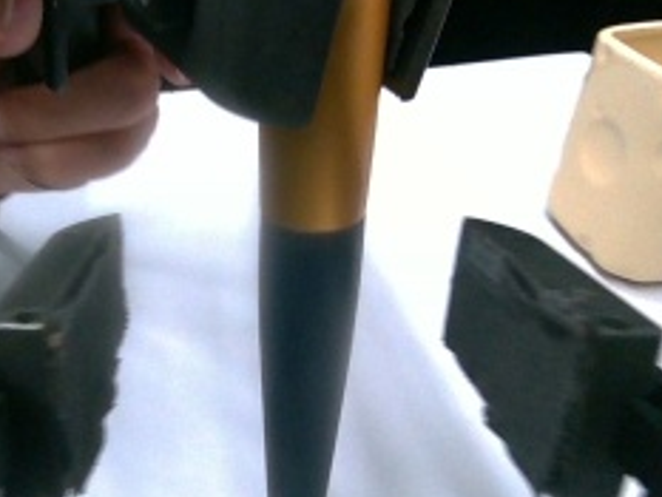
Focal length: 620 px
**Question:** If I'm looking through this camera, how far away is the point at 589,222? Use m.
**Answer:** About 0.352 m

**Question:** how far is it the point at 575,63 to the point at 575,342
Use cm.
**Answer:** About 56.1 cm

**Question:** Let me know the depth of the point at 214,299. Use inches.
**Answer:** About 12.7 in

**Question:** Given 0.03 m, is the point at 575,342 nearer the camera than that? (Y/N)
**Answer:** N

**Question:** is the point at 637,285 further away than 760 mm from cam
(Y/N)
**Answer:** N

